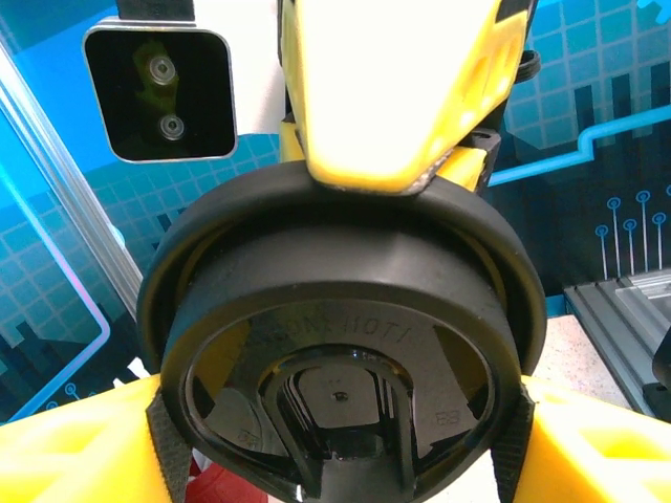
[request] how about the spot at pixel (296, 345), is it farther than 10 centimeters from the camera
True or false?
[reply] False
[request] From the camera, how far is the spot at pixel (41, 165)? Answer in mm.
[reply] 650 millimeters
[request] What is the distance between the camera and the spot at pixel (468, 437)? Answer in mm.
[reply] 86 millimeters
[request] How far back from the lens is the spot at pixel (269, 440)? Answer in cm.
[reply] 8.8 centimeters
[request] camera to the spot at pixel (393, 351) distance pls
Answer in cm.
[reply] 7.3 centimeters
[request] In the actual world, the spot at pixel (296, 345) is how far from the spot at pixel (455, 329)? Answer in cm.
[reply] 2.7 centimeters
